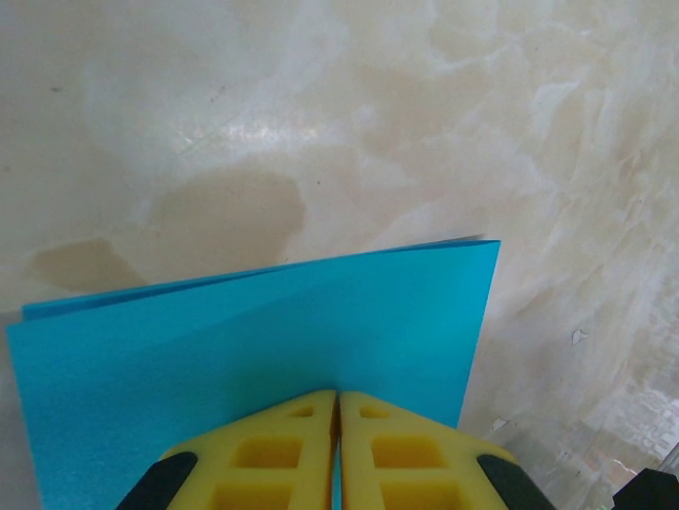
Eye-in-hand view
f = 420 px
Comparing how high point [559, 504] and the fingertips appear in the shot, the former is lower.
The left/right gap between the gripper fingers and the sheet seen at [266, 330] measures 1.3 centimeters to the left.
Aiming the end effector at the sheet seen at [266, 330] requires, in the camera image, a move up.
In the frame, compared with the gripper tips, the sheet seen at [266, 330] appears higher.
